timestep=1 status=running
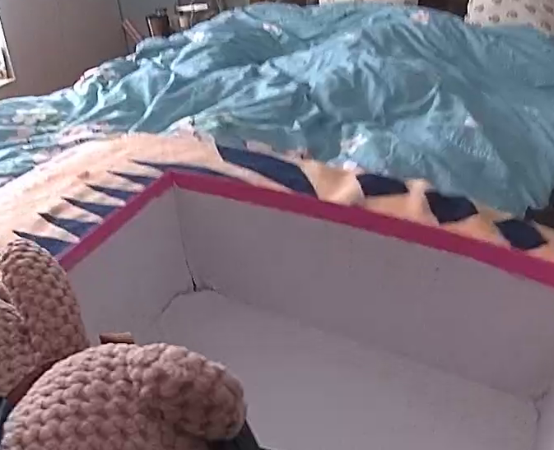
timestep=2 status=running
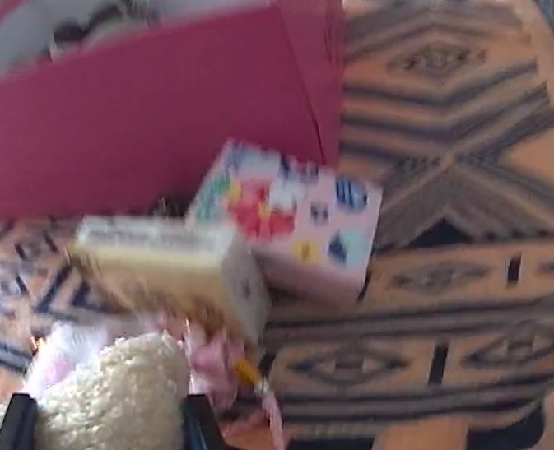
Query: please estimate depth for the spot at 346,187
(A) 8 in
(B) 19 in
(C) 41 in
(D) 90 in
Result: A
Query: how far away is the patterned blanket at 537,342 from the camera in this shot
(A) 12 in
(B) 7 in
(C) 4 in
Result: B
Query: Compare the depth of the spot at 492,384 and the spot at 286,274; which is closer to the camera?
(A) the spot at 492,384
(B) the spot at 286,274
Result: A
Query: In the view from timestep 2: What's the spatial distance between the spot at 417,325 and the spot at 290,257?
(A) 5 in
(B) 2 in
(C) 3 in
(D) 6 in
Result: B
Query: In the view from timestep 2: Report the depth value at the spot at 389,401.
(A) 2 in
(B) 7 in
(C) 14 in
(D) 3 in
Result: B
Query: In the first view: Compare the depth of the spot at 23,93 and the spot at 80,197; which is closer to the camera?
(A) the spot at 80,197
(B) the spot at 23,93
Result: A
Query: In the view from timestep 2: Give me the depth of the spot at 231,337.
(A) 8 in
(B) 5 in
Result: A
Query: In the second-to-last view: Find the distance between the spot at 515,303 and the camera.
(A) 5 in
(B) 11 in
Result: B
